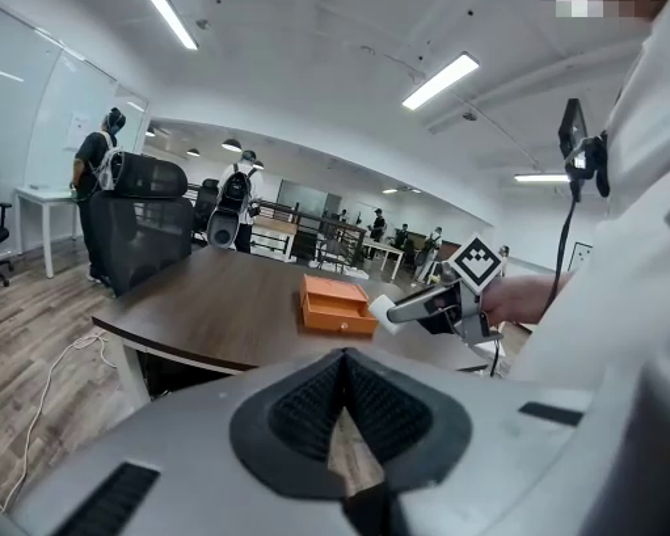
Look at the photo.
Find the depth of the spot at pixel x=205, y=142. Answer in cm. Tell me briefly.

From the viewpoint of this photo, the spot at pixel x=205, y=142 is 395.1 centimeters away.

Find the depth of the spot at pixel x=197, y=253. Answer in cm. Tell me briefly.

From the viewpoint of this photo, the spot at pixel x=197, y=253 is 84.3 centimeters away.

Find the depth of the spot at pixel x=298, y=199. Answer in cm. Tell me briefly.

From the viewpoint of this photo, the spot at pixel x=298, y=199 is 474.1 centimeters away.

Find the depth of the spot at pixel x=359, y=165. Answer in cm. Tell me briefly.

From the viewpoint of this photo, the spot at pixel x=359, y=165 is 339.9 centimeters away.

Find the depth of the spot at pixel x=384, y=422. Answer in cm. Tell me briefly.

From the viewpoint of this photo, the spot at pixel x=384, y=422 is 7.6 centimeters away.

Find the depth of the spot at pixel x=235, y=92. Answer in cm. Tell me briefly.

From the viewpoint of this photo, the spot at pixel x=235, y=92 is 246.3 centimeters away.

